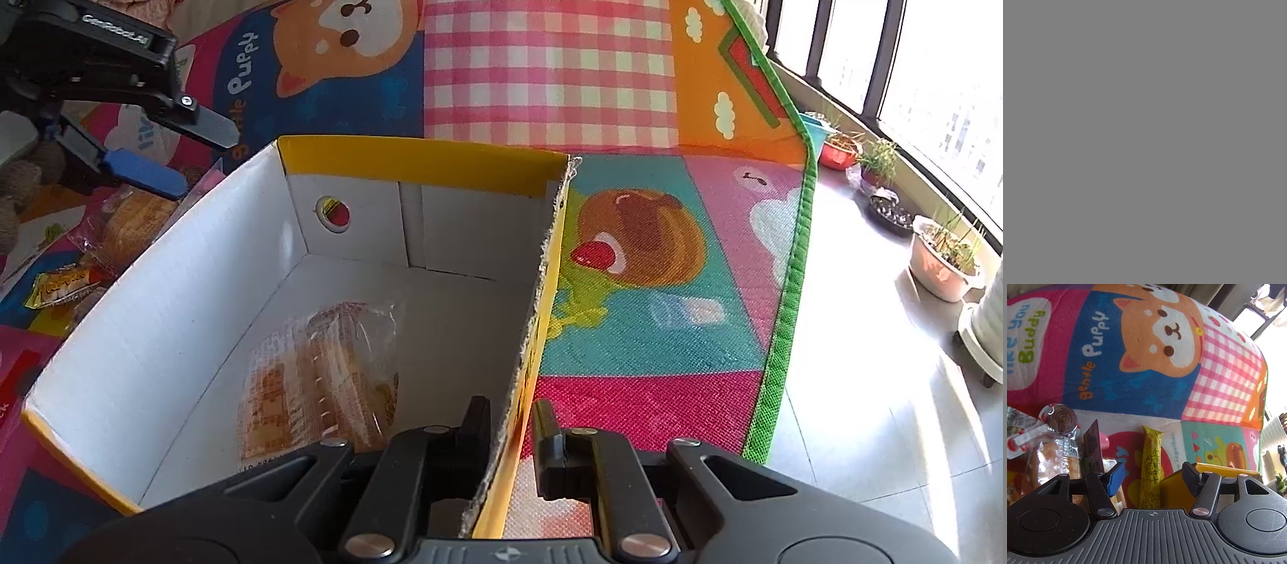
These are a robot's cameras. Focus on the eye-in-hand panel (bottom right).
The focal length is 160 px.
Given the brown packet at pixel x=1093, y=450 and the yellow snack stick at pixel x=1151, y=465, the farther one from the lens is the yellow snack stick.
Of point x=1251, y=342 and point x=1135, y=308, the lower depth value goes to point x=1135, y=308.
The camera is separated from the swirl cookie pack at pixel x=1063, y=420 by 17.8 cm.
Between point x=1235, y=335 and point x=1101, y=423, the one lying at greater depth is point x=1235, y=335.
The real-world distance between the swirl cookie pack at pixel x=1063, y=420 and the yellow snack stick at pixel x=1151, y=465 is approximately 12.8 cm.
